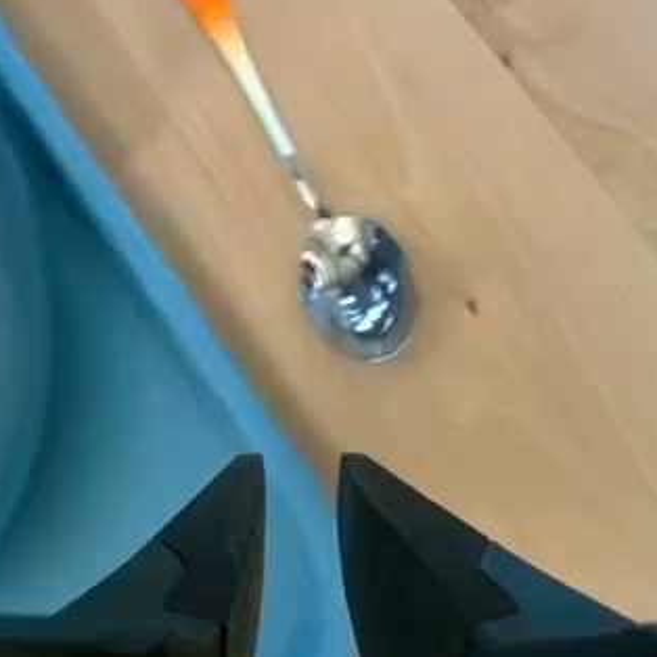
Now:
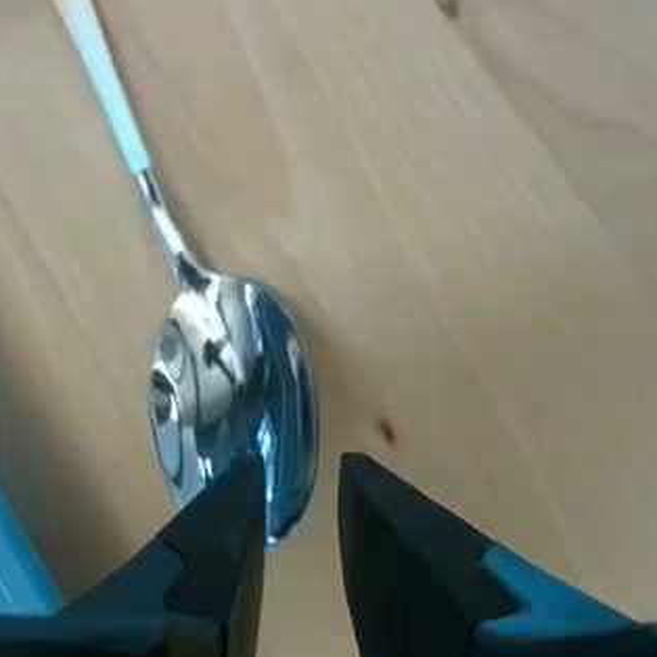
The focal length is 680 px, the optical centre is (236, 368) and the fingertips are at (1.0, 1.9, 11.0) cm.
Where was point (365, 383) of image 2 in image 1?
[458, 280]
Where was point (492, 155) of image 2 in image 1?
[536, 147]
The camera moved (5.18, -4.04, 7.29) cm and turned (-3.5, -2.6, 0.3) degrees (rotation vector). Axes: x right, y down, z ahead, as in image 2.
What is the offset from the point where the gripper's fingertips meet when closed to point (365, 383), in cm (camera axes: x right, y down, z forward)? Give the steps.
Same point in image 1: (458, 280)
Lens distortion: small
Without the rotation = (458, 280) rotated by (3.5, 2.6, -0.3) degrees = (495, 234)
Parallax in y = 234 - 383 = -149 px
Pixels from centre = 234 - 368 = -134 px
Depth = (focal length · move down - pixels from centre · move ahead) / parallax = (680 · (-4.04) - (-134) · 7.29) / (-149) = (-2747.2 - (-976.86)) / (-149) = -1770.34 / (-149) = 11.9 cm
Right of the camera = (x - centre x) · depth / focal length = (365 - 236) · 11.9 / 680 = 2.3 cm
Down from the camera = (y - centre y) · depth / focal length = (383 - 368) · 11.9 / 680 = 0.3 cm
Offset = (right, down, depth) - fingertips = (2.3, 0.3, 11.9) - (1.0, 1.9, 11.0) = (1.3, -1.6, 0.9) cm
Between the fingers? maybe
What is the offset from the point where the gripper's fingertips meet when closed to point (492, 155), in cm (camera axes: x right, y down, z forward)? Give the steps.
Same point in image 1: (536, 147)
Lens distortion: small
Without the rotation = (536, 147) rotated by (3.5, 2.6, -0.3) degrees = (580, 93)
Parallax in x = 580 - 492 = 88 px
Pixels from centre = 580 - 236 = 344 px
Depth = (focal length · move right - pixels from centre · move ahead) / parallax = (680 · 5.18 - 344 · 7.29) / 88 = (3522.4 - 2507.76) / 88 = 1014.64 / 88 = 11.5 cm
Right of the camera = (x - centre x) · depth / focal length = (492 - 236) · 11.5 / 680 = 4.3 cm
Down from the camera = (y - centre y) · depth / focal length = (155 - 368) · 11.5 / 680 = -3.6 cm
Offset = (right, down, depth) - fingertips = (4.3, -3.6, 11.5) - (1.0, 1.9, 11.0) = (3.3, -5.5, 0.5) cm
Between the fingers? no
